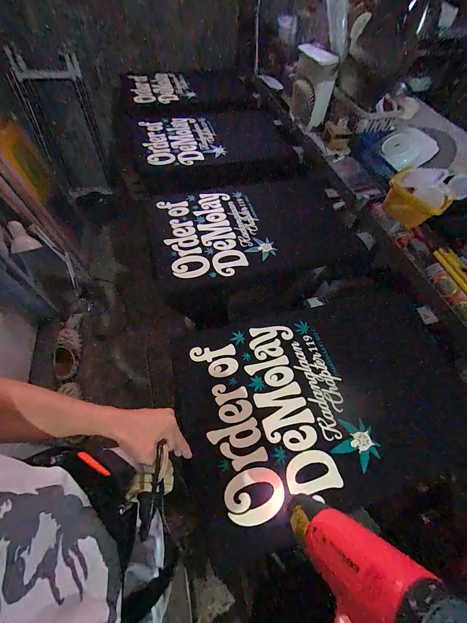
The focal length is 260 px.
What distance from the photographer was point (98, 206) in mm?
771

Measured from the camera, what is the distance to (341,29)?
102.2 cm

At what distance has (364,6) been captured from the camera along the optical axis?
1007 mm

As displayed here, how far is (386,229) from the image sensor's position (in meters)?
0.822

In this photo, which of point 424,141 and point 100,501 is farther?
point 424,141

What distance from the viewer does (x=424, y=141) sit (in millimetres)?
937

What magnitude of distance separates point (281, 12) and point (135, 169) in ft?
3.761

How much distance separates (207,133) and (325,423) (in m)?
1.244

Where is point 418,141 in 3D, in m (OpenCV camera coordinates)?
(0.670, -0.617, 0.941)

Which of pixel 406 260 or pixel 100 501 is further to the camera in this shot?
pixel 406 260

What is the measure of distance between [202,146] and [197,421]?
3.466 feet

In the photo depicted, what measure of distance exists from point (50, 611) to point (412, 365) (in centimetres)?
79.0

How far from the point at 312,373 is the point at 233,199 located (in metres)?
0.649

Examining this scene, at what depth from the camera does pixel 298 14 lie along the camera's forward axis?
1288 millimetres

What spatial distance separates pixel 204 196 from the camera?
89.6 centimetres

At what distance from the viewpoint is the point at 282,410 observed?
53.0 cm

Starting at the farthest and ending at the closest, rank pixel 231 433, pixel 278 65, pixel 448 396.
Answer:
pixel 278 65
pixel 448 396
pixel 231 433

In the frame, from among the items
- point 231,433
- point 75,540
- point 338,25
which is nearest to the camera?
point 75,540

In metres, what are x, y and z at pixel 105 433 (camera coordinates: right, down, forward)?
(-0.184, 0.176, 0.374)

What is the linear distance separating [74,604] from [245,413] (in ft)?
1.085

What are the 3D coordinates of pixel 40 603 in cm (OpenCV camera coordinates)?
(-17.7, 26.8, 23.8)

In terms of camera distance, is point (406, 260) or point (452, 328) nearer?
point (452, 328)

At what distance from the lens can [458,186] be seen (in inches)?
29.18
